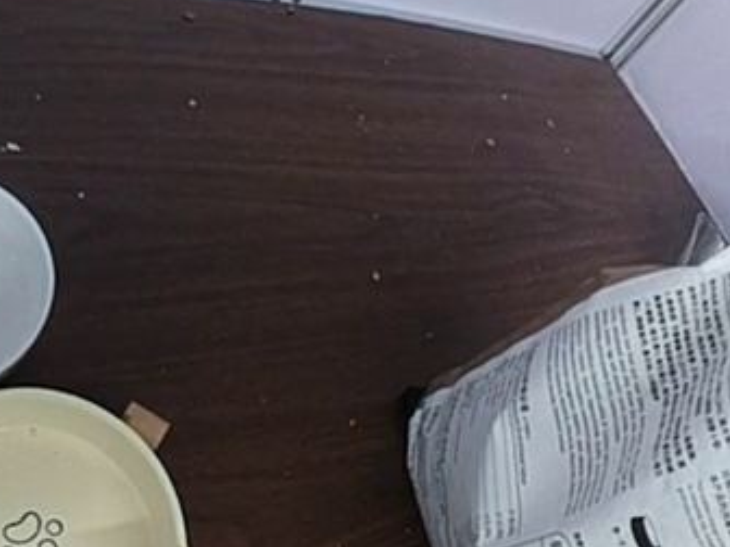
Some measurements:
> which one is more distant the yellow bowl at (35,515) or the bag at (728,463)
the yellow bowl
> How far back is the spot at pixel (51,140) relative to the spot at pixel (9,337), as seen by the camera?
about 126mm
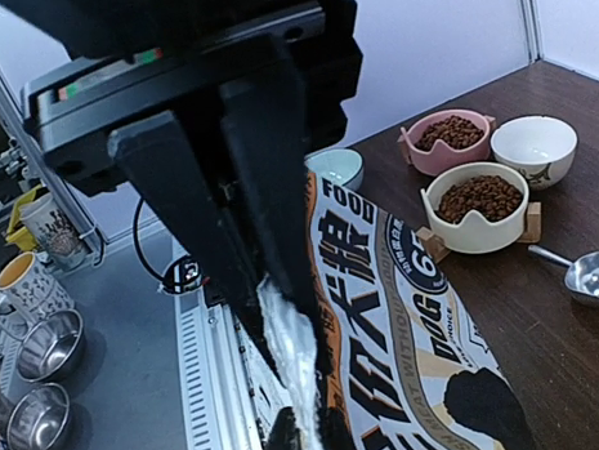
> which one is more distant the pink bowl at (451,133) or the cream bowl at (478,197)
the pink bowl
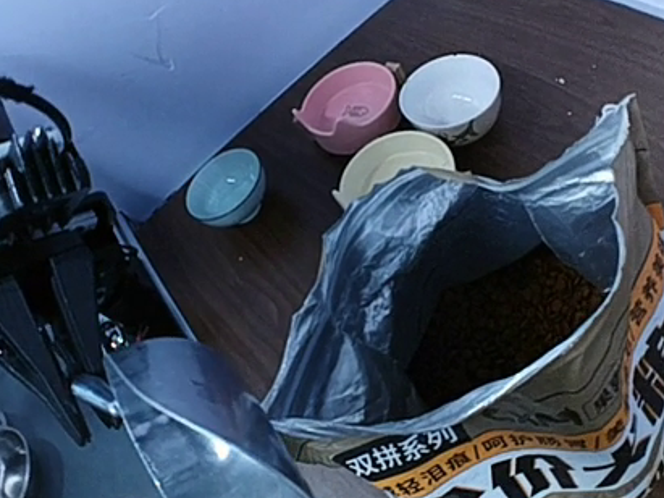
> which one is more distant the spot at pixel (391,265) or the pet food at (514,320)
the pet food at (514,320)
